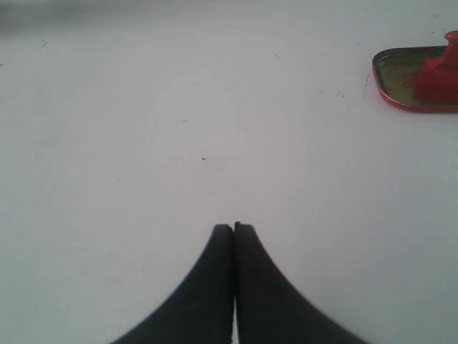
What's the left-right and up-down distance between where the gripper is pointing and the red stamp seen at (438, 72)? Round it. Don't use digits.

right: eighteen centimetres; up: three centimetres

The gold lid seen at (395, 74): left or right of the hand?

right

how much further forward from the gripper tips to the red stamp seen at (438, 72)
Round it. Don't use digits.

twenty-one centimetres

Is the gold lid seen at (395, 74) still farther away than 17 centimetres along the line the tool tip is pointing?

yes

